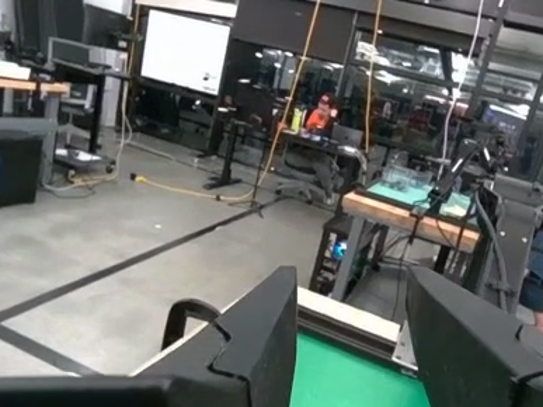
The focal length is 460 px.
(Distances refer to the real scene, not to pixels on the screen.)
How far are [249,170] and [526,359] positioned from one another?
536.8cm

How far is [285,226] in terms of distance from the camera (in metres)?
4.033

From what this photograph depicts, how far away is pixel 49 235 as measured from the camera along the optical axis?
115.51 inches

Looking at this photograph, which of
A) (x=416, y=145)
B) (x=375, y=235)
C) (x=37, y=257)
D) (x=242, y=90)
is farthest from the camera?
(x=416, y=145)

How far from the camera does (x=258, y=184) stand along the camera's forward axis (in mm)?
5046

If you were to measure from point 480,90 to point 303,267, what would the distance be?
9.698 ft

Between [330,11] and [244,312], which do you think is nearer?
[244,312]

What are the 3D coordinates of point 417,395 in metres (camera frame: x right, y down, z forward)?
(0.237, 0.310, 0.713)

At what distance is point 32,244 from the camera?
9.061 feet

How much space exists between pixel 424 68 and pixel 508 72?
35.38 inches

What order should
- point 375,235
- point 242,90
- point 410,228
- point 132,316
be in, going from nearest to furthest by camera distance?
1. point 410,228
2. point 132,316
3. point 375,235
4. point 242,90

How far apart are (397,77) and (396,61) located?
0.191 meters

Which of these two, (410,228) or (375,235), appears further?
(375,235)

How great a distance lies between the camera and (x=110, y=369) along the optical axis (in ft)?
6.107

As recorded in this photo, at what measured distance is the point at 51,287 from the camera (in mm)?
2364

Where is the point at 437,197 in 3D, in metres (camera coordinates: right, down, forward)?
(0.825, -0.032, 2.199)

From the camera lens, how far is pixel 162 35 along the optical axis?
561.0cm

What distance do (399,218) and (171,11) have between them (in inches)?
180.99

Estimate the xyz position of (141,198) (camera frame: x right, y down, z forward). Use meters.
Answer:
(-1.087, -0.041, 3.931)

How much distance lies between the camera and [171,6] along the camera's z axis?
217.59 inches

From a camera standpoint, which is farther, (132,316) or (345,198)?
(132,316)

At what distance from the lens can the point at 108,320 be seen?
2181mm

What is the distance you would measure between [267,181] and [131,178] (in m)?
1.476
